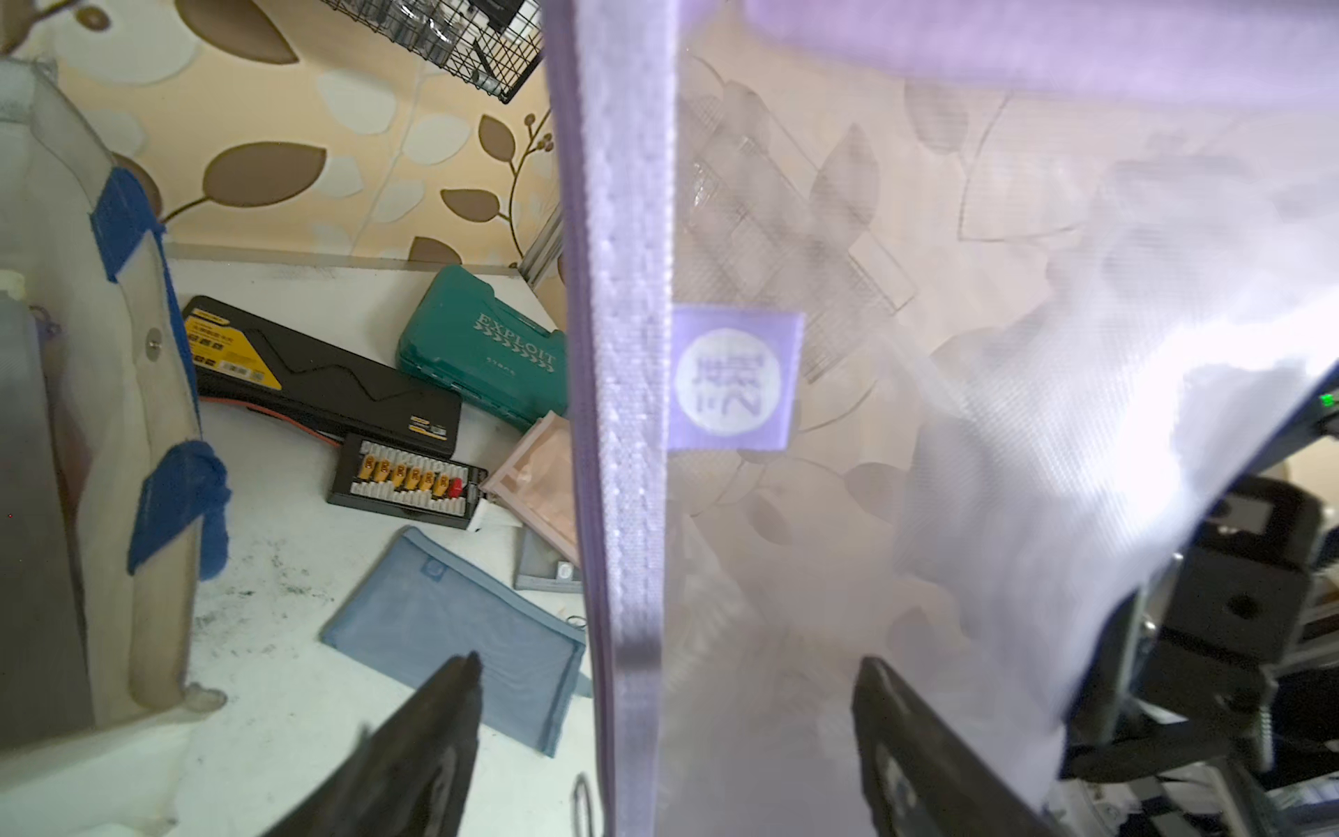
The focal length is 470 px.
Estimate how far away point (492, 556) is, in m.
0.497
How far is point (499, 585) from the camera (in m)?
0.483
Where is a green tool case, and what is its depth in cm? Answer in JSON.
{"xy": [485, 348], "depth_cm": 59.1}
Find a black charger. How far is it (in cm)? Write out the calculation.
Pixel: (319, 376)
Edge pixels: (301, 427), (331, 344)
Span in pixels = √((331 - 301)² + (427 - 344)²) = 88 px
Physical span ≈ 8.7 cm
Depth = focal length × physical span / span in pixels = 470 × 8.7 / 88 = 46.5 cm
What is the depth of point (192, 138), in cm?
41.7
